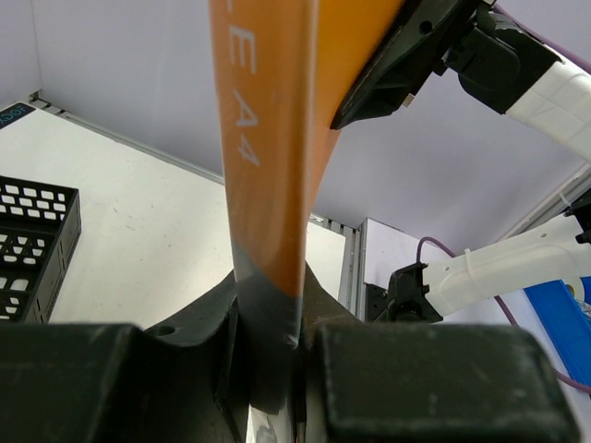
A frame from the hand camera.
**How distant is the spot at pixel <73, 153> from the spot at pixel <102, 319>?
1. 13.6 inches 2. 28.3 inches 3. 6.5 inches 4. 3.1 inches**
1.

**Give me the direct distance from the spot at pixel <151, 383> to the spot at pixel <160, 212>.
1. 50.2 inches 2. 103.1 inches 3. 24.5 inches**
3.

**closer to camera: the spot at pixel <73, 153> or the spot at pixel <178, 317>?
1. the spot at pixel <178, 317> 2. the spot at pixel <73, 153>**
1.

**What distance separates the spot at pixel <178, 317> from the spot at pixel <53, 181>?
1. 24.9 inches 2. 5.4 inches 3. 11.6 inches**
1.

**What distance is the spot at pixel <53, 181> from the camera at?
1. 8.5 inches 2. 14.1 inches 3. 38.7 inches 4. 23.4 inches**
4.

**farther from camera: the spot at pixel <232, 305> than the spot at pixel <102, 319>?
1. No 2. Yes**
1.

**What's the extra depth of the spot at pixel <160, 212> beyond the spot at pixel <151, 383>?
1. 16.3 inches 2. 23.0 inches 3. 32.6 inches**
2.

